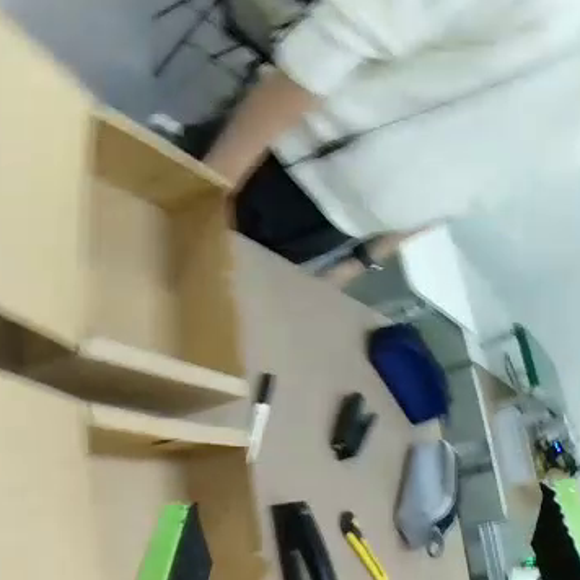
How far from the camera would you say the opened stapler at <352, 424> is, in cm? 85.9 cm.
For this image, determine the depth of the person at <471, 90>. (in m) 0.731 m.
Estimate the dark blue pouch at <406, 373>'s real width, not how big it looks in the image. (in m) 0.109 m.
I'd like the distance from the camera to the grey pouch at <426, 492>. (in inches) 38.0 in.
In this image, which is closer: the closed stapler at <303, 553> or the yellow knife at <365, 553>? The closed stapler.
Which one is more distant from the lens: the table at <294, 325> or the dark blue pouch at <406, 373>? The dark blue pouch.
